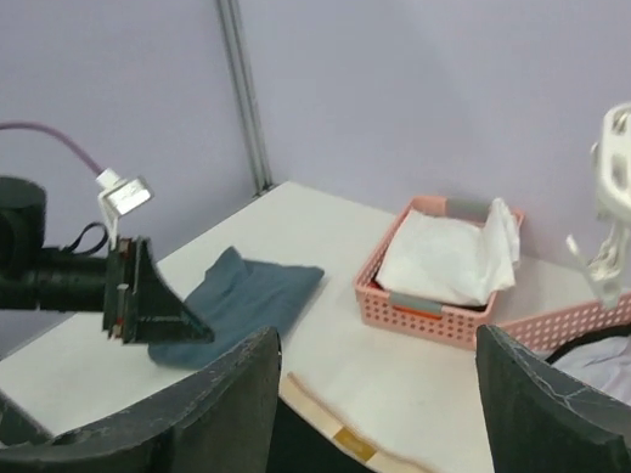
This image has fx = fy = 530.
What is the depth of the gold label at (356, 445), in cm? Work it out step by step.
Physical size ≈ 5.4 cm
Endpoints: (337, 433), (371, 456)
Size in pixels = √((371 - 337)² + (456 - 433)²) = 41 px
Depth = focal length × physical size / size in pixels = 530 × 5.4 / 41 = 69.8 cm
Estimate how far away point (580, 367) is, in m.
0.729
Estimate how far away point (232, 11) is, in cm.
103.5
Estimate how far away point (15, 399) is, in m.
0.752
